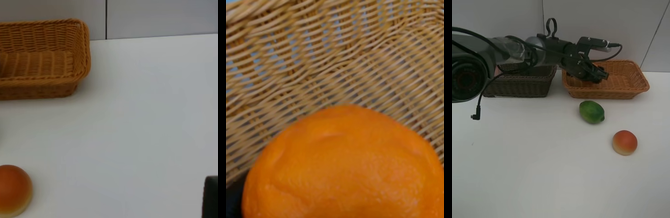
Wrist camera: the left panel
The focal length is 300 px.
(1) depth from camera for the red-orange peach-like fruit seen at <8, 190>
Answer in centimeters. Reply in plain English.
Solution: About 37.5 centimeters.
(2) In this picture, the red-orange peach-like fruit seen at <8, 190> is left of the gripper or right? Reply in plain English.
Solution: left
